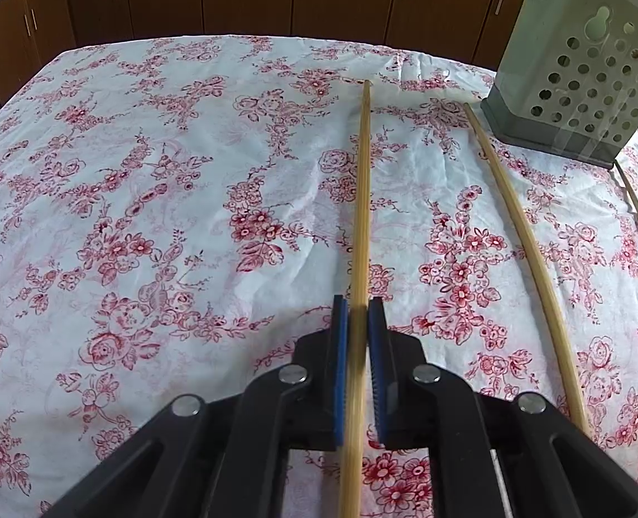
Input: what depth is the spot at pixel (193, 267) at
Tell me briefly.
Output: I'd estimate 5.4in.
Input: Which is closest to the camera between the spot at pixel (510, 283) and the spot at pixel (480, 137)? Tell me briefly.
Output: That's the spot at pixel (510, 283).
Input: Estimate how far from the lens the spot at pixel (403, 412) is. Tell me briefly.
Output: About 2.7in.
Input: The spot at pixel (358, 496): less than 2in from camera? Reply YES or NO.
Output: NO
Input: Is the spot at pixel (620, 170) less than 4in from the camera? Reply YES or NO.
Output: NO
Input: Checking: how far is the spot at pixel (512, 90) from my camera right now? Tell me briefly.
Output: 7.1in.
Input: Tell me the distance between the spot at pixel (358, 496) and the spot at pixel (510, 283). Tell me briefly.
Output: 4.4in or so.
